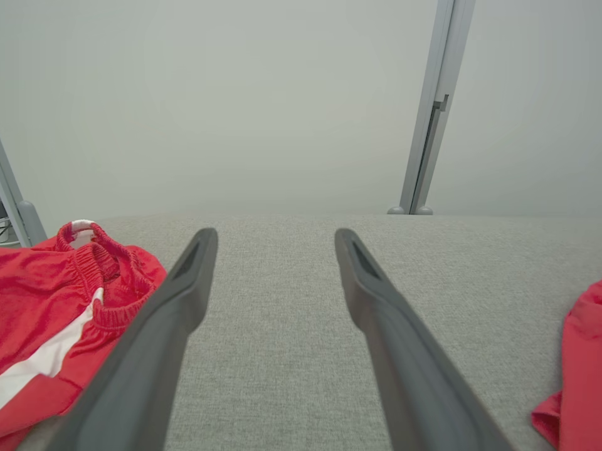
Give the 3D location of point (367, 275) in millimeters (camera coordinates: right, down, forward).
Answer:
(18, 14, 85)

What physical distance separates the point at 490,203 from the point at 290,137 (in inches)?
20.37

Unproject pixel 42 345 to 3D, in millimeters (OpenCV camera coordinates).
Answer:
(-200, 94, 223)

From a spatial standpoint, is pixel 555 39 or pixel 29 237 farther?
pixel 29 237

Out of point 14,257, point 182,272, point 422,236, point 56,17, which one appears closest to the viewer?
point 182,272

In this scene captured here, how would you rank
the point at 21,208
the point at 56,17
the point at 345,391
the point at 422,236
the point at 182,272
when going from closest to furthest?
the point at 182,272 → the point at 345,391 → the point at 422,236 → the point at 56,17 → the point at 21,208

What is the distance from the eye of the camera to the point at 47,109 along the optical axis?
2.123 ft

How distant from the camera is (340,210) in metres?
0.778

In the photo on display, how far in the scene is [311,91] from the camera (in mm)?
639

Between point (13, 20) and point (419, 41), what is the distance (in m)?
0.825

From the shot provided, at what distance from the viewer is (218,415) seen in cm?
19.9

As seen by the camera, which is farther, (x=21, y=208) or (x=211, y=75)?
(x=21, y=208)

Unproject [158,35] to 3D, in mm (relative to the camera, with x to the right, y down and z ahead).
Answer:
(-285, -383, 583)

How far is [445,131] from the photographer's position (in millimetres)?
688

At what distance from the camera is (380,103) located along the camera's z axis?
652 mm

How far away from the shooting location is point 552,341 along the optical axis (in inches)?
10.09

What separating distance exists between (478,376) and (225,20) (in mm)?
675

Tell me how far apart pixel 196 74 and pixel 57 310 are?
0.541 m

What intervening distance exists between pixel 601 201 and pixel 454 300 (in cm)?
76.7

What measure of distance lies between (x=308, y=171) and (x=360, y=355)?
538mm

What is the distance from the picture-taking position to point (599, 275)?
0.335 metres

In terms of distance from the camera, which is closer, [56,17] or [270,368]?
[270,368]

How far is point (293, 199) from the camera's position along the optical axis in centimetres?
76.1
